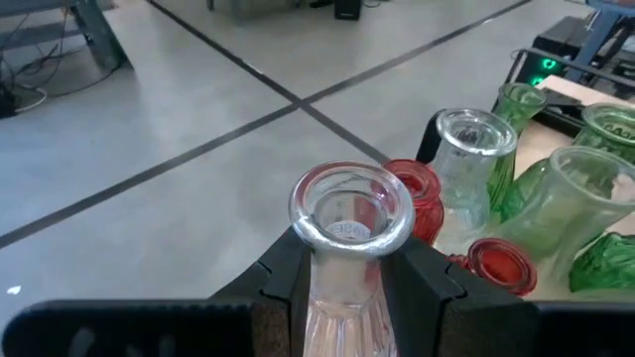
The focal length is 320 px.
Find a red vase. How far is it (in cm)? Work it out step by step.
Pixel: (413, 173)
Edges: (404, 160), (437, 233)
Apparent size = √((437 - 404)² + (233 - 160)²) = 80 px
True size ≈ 4.5 cm
Depth = focal length × true size / apparent size = 320 × 4.5 / 80 = 18.0 cm
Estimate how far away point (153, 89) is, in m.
2.225
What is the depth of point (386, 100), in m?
2.194
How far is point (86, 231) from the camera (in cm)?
139.3
